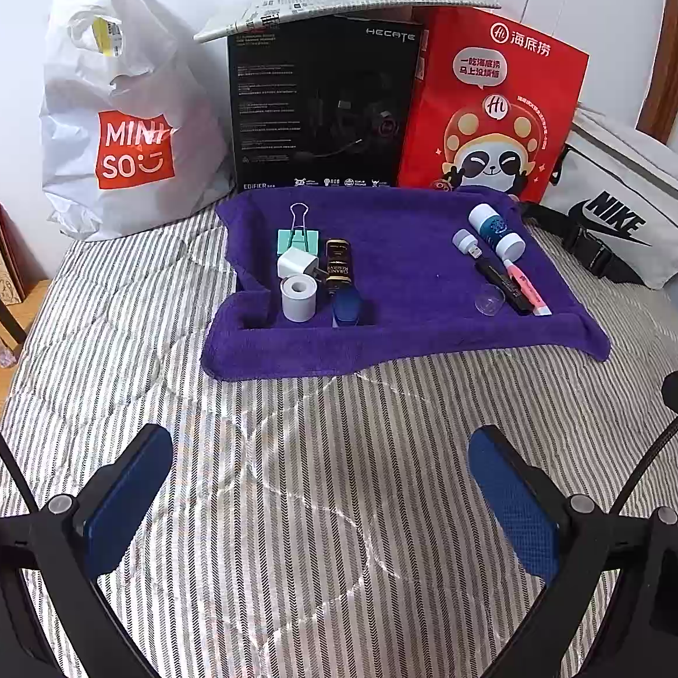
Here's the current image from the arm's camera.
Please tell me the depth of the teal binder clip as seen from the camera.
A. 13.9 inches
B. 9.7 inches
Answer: A
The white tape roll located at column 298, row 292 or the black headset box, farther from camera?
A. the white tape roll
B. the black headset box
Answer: B
